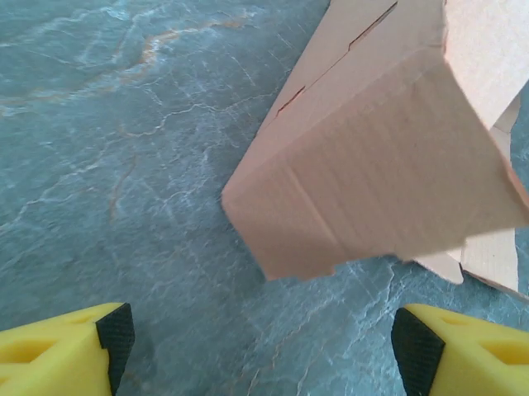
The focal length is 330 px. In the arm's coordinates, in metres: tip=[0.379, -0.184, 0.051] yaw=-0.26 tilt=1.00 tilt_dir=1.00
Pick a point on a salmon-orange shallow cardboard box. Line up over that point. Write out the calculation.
Salmon-orange shallow cardboard box: at (374, 158)
Going straight down, the gripper lands at: (224, 330)
Error right in the picture ≈ 0.010 m
Error up in the picture ≈ 0.032 m
Picture right, in the arm's axes = (cos(yaw), sin(yaw)) = (cos(-0.26), sin(-0.26)) = (0.966, -0.257)
Picture up, in the arm's axes = (-sin(yaw), cos(yaw)) = (0.257, 0.966)
Move = error right * picture right + error up * picture up = 0.010 * (0.966, -0.257) + 0.032 * (0.257, 0.966) = (0.018, 0.028) m
Goal = tip + move = (0.379, -0.184) + (0.018, 0.028) = (0.397, -0.156) m
Distance to move = sqrt(0.018^2 + 0.028^2) = 0.033 m
Lined up before the move (within 0.02 m)? 0.033 >= 0.02, so no
